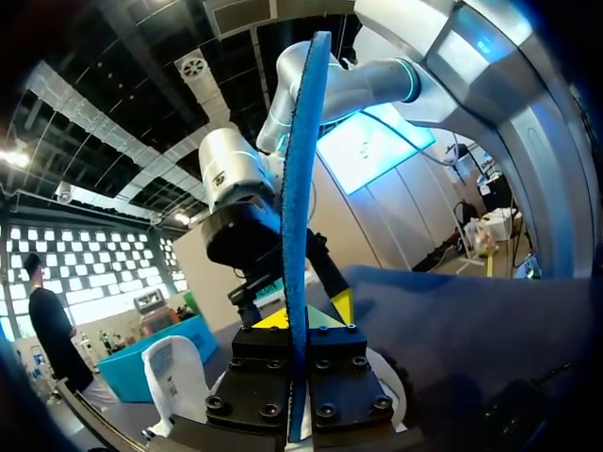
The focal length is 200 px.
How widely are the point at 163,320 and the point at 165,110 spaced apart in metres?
4.35

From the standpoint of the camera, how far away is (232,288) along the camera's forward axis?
7.649 feet

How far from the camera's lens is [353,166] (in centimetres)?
179.4

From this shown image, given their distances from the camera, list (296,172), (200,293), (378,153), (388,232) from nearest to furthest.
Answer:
1. (296,172)
2. (378,153)
3. (388,232)
4. (200,293)

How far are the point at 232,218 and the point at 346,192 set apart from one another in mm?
1845

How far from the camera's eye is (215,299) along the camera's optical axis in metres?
2.36

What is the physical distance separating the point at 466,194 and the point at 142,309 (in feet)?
17.48

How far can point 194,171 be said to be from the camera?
17.734 ft

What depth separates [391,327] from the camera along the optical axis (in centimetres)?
27.0

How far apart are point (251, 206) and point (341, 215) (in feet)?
6.62

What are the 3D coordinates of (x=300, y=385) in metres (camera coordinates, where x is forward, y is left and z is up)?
(0.072, 0.000, -0.072)

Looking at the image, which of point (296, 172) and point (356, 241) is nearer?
point (296, 172)

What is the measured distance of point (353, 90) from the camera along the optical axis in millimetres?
299

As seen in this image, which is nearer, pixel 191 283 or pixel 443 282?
pixel 443 282

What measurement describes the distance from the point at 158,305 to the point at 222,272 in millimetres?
1849

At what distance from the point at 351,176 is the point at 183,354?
1.92 metres

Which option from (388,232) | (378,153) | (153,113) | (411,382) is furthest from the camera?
(153,113)

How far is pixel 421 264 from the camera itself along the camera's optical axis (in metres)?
2.05

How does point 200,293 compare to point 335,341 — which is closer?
point 335,341

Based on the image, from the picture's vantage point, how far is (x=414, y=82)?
314mm

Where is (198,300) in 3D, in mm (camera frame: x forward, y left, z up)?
(2380, 1405, -970)

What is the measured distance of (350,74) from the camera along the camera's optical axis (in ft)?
0.96

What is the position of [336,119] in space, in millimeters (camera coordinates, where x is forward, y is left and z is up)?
(345, -73, 221)
